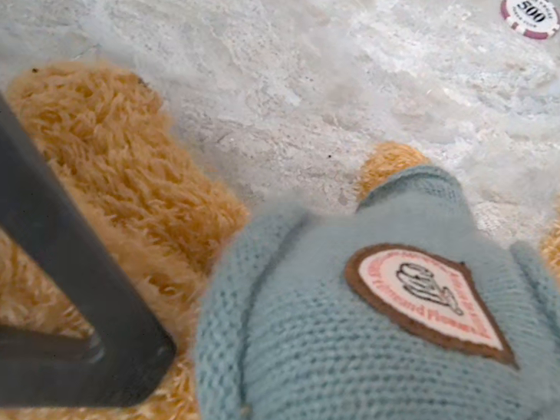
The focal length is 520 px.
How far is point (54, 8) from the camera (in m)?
0.27
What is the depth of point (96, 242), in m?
0.10
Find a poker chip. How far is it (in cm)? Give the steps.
Location: (526, 11)
Edges: (501, 0), (558, 28)
Span in the image = √((558 - 501)² + (28 - 0)²) = 64 px
Physical span ≈ 4.1 cm
Depth = focal length · physical span / span in the image = 520 · 4.1 / 64 = 33.3 cm
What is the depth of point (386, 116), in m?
0.28
